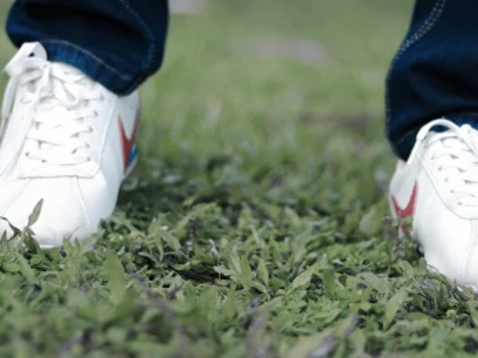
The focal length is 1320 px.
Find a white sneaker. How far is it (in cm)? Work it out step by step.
Pixel: (57, 152)
Endpoints: (39, 244), (73, 68)
Size in the image = sqrt((73 - 39)^2 + (244 - 68)^2) = 179 px
Actual size ≈ 13.9 cm
Depth = focal length * actual size / size in the image = 1320 * 13.9 / 179 = 102.5 cm
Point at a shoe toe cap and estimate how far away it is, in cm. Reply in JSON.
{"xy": [51, 214], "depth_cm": 97.7}
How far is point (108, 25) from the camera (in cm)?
106.9
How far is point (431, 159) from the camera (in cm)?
103.0
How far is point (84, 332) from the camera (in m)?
0.827
